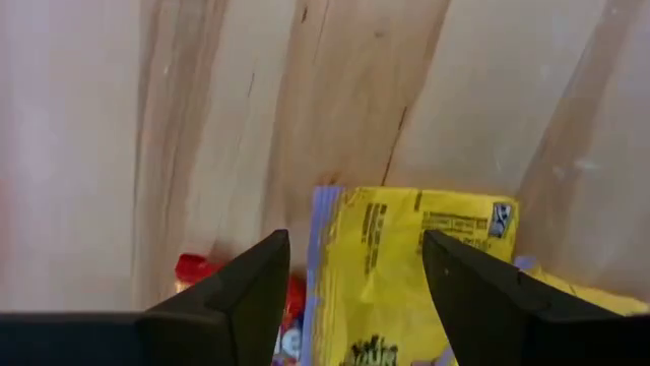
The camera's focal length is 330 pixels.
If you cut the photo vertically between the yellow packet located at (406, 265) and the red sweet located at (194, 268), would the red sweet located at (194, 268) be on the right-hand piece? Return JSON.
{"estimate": "no"}
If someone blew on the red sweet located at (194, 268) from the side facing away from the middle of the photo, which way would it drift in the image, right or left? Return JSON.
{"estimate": "right"}
